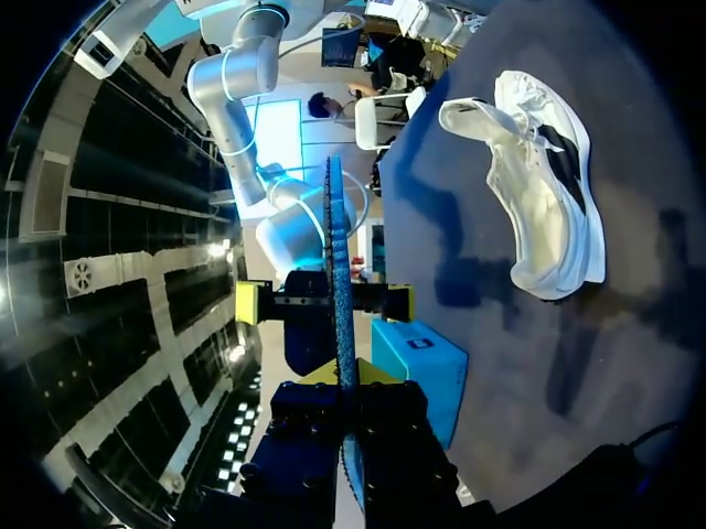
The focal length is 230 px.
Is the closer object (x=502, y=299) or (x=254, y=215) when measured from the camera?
(x=502, y=299)

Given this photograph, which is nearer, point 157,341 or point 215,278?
point 157,341

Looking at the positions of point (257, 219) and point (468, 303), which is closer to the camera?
point (468, 303)

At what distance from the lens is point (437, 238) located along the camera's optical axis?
1.827 feet

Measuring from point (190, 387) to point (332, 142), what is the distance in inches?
213.88

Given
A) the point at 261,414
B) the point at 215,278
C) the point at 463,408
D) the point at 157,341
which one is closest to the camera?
the point at 463,408

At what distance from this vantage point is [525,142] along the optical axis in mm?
145

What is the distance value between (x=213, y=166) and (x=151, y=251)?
295.5 centimetres

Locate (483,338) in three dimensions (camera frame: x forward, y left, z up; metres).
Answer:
(0.376, -0.251, -0.130)

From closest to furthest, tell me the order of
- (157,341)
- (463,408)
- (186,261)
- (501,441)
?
(501,441)
(463,408)
(157,341)
(186,261)

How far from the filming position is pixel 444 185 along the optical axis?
0.491 meters

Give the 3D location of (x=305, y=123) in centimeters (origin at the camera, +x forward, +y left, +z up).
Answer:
(195.9, 45.5, 145.0)

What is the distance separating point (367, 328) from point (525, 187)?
2.700 meters

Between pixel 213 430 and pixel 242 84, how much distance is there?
6.567 meters

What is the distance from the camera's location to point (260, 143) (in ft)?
5.090

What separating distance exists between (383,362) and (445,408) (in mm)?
370

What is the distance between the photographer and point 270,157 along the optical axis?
1.654 meters

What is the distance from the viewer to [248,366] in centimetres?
570.2

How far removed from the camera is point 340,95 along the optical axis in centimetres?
194.6

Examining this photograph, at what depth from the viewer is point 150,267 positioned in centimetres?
324.3

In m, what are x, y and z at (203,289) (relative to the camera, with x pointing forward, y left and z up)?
(4.806, 3.545, -0.466)

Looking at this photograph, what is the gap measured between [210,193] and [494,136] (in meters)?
6.383

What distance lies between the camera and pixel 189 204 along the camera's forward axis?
4283 millimetres
